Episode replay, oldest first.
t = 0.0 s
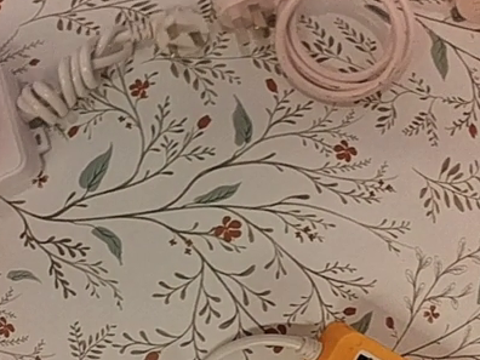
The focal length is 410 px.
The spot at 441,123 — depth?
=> 0.274 metres
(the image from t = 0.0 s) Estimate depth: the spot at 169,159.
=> 0.254 metres
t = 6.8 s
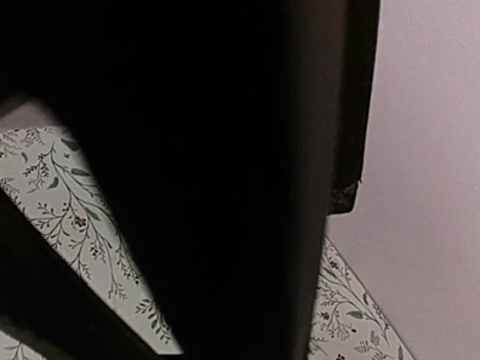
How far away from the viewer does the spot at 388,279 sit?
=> 0.618 metres
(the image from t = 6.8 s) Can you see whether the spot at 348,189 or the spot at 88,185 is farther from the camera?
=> the spot at 88,185
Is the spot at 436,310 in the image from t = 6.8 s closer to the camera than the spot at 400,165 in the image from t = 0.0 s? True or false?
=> false
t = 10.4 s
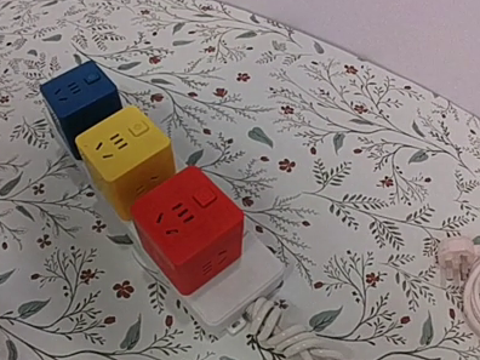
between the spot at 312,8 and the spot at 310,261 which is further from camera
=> the spot at 312,8
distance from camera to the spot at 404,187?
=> 0.413 metres
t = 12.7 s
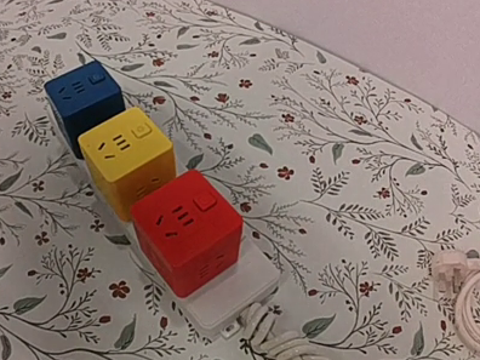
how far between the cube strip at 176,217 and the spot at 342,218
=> 0.187 metres
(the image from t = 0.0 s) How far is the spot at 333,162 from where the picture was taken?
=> 0.262 metres
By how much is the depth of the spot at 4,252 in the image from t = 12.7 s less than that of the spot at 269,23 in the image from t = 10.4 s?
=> 0.238 metres
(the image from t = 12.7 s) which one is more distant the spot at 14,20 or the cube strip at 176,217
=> the spot at 14,20
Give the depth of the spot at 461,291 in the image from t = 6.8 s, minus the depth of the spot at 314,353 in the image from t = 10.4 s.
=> 0.236 metres
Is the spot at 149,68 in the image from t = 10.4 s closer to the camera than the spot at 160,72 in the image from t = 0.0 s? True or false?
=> false
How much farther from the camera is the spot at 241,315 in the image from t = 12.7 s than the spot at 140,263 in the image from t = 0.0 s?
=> 0.070 metres
